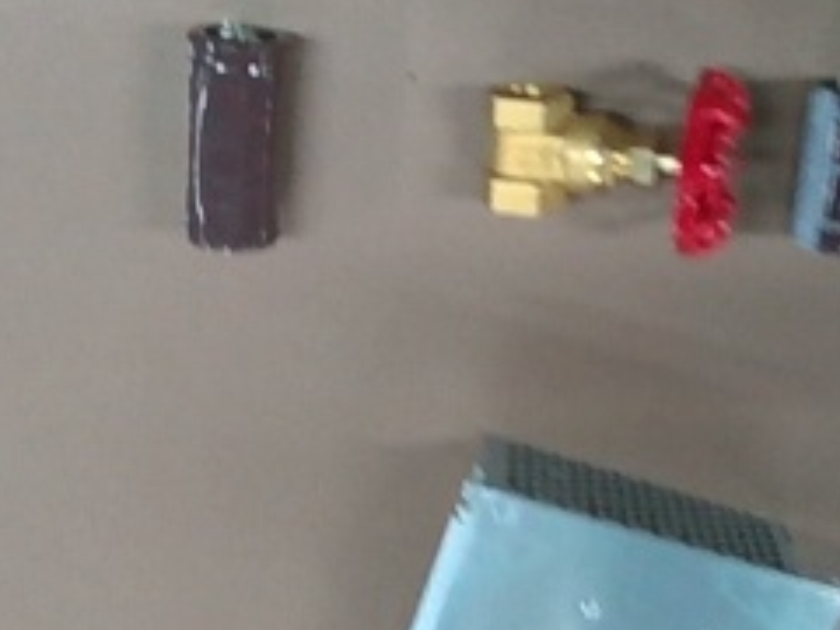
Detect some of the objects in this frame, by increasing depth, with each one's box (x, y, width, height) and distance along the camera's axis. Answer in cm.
black cylindrical capacitor: [186, 21, 104, 231], 38.3 cm
brass valve: [486, 84, 193, 133], 38.8 cm

